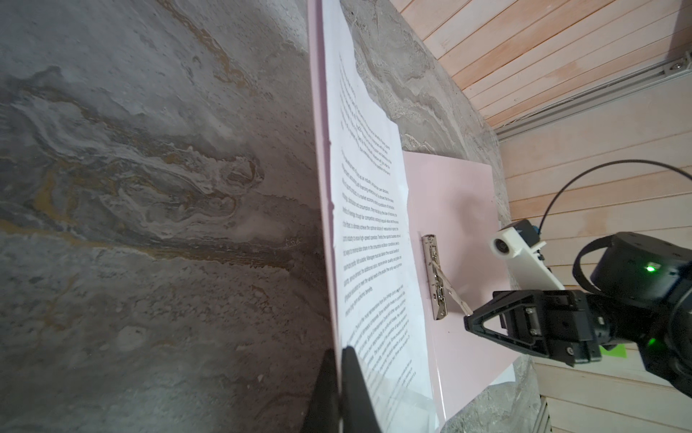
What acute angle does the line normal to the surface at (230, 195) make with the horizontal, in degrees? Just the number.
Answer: 90
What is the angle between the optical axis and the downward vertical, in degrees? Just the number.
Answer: 47
